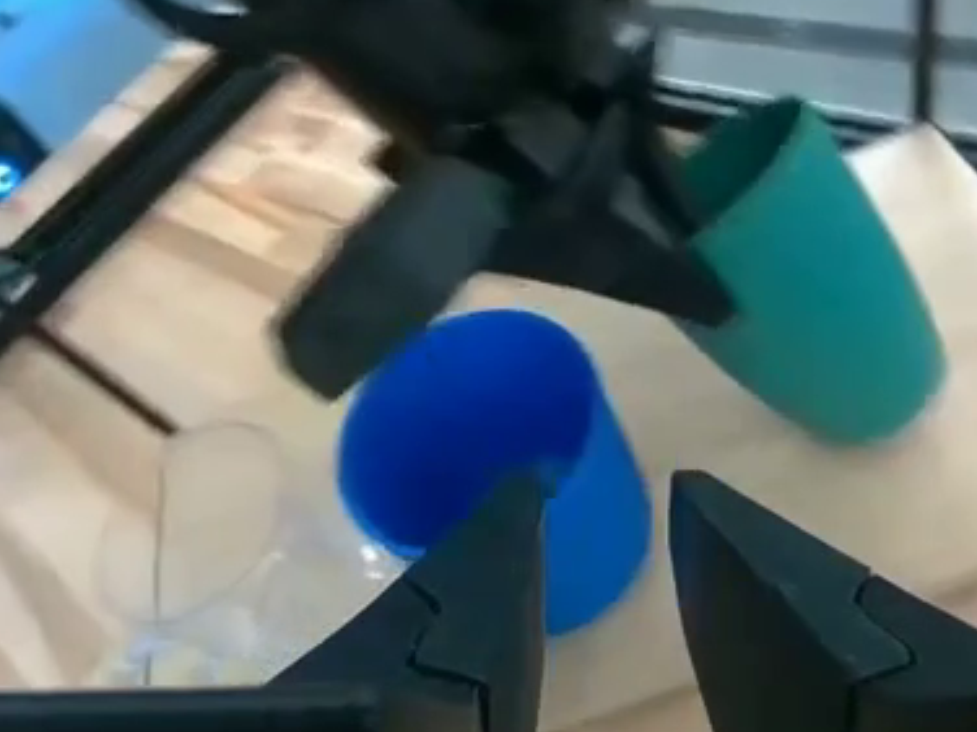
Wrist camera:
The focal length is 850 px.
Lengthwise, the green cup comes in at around twelve centimetres.
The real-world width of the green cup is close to seven centimetres.
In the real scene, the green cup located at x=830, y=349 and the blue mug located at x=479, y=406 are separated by twelve centimetres, point to point.
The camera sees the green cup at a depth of twenty-six centimetres.
